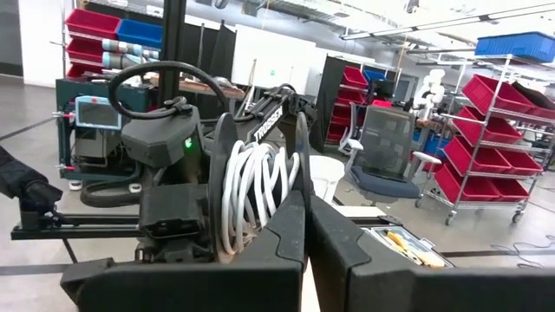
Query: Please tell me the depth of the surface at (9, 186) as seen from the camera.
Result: Approximately 535 millimeters
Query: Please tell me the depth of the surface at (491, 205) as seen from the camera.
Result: Approximately 3093 millimeters
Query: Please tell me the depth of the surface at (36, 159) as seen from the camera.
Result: Approximately 2601 millimeters
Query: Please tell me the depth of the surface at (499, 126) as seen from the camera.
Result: Approximately 2894 millimeters
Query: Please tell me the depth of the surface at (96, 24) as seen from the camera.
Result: Approximately 3481 millimeters
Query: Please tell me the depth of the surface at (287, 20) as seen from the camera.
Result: Approximately 5261 millimeters
